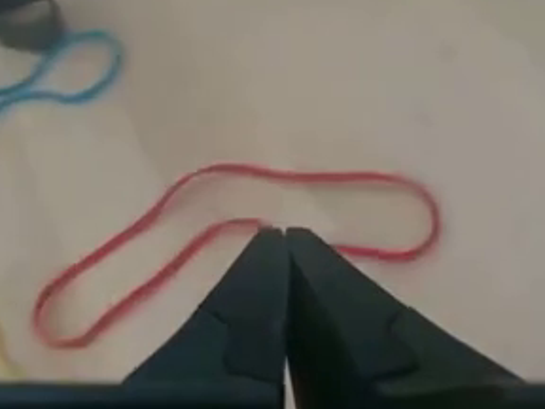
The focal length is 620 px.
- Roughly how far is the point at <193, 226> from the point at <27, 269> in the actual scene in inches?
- 2.8 inches
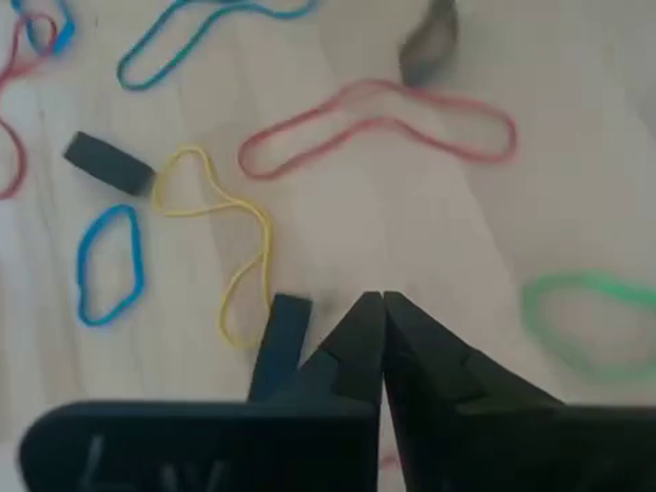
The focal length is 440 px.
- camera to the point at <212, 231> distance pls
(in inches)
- 9.9 inches
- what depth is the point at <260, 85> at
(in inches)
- 10.5 inches
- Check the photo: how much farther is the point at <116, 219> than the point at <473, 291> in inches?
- 1.9 inches
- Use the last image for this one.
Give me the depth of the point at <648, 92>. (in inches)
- 8.7 inches
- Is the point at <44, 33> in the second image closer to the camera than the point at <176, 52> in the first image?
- No
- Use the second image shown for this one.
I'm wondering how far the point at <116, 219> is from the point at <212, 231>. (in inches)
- 2.5 inches
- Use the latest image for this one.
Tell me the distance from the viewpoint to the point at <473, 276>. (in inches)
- 8.6 inches
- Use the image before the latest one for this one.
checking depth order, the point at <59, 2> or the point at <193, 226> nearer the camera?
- The point at <193, 226>
